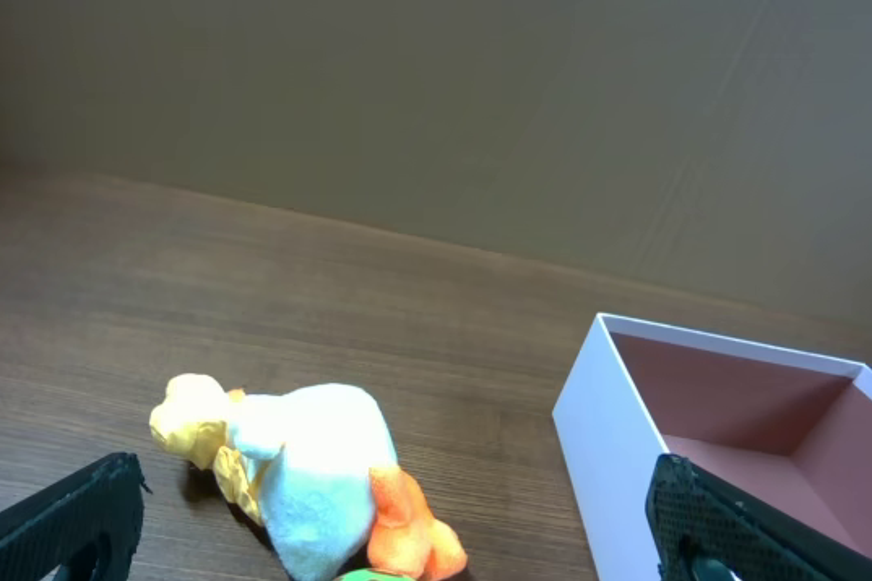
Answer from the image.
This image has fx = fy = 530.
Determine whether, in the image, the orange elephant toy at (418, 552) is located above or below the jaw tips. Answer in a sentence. The orange elephant toy at (418, 552) appears below the jaw tips in the image.
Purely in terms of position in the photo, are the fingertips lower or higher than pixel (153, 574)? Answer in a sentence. The fingertips are higher in the photo.
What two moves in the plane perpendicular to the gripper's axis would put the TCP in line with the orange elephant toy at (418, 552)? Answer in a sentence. Move the gripper 0.9 cm to the right and 14.2 cm down.
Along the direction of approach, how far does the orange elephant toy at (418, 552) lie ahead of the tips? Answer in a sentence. Depth-wise, along the approach, the orange elephant toy at (418, 552) lies in front of the fingers by 9.4 cm.
